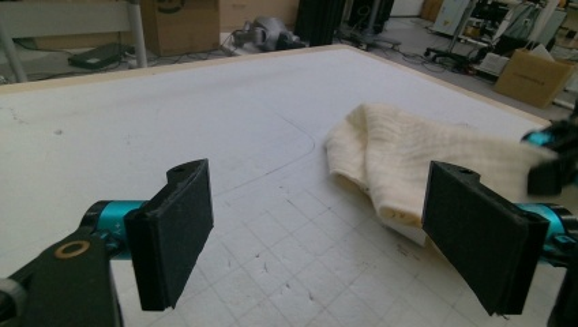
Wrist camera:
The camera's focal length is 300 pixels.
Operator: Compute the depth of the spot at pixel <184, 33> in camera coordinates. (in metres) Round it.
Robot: The spot at pixel <184, 33> sits about 2.16m away.
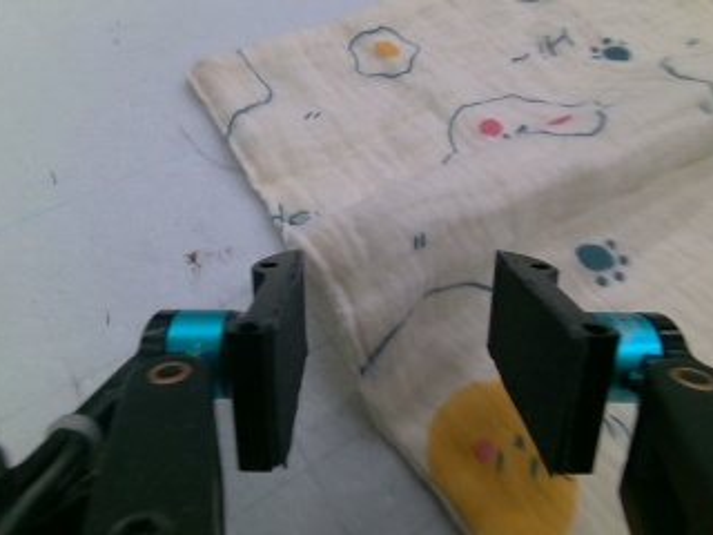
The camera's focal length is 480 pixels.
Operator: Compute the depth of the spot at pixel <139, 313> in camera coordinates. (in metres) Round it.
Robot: The spot at pixel <139, 313> sits about 0.12m away.
